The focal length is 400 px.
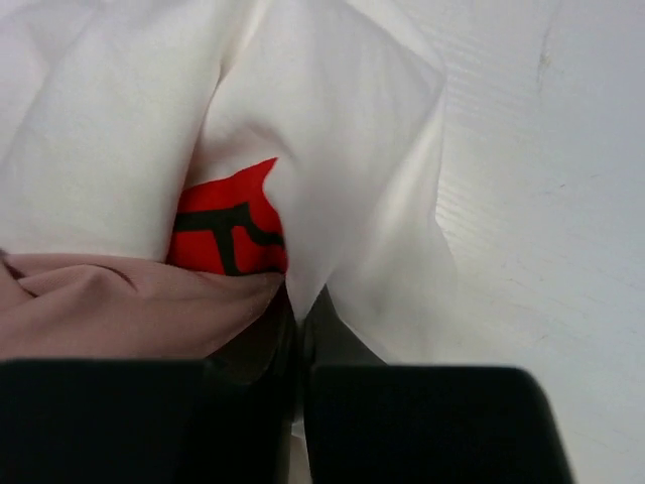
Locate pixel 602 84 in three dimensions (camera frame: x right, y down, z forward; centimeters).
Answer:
(12.5, -7.3, 17.4)

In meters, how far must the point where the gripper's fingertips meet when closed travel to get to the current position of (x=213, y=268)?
0.047

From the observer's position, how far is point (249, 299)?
0.543ft

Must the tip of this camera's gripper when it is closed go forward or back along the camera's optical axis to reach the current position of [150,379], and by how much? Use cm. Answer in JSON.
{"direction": "back", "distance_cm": 11.6}

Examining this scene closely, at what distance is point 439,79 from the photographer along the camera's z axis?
0.565 feet

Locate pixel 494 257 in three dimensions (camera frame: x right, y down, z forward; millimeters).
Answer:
(78, 4, 178)

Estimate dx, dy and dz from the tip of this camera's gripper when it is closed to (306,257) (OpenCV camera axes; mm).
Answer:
(0, -13, 6)

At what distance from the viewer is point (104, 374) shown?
0.033m

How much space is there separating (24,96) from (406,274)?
18.3 cm

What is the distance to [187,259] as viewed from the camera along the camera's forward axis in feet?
0.563

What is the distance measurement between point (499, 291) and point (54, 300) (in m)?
0.189

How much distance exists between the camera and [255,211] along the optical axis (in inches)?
6.43

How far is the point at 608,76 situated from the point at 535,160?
0.049 m

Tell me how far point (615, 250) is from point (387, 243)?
10.6 centimetres

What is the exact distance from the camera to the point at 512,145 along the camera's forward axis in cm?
17.5

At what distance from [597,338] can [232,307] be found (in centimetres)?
16.6

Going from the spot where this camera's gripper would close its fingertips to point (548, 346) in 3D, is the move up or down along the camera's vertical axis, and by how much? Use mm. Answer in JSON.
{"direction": "down", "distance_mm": 29}

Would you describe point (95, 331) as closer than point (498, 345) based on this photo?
Yes

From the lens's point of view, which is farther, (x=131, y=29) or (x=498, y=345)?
(x=498, y=345)

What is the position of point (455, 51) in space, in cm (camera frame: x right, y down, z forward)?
(5.8, -8.7, 17.3)

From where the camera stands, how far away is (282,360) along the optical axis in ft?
0.253

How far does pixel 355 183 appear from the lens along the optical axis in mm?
167

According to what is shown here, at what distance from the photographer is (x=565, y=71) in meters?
0.174
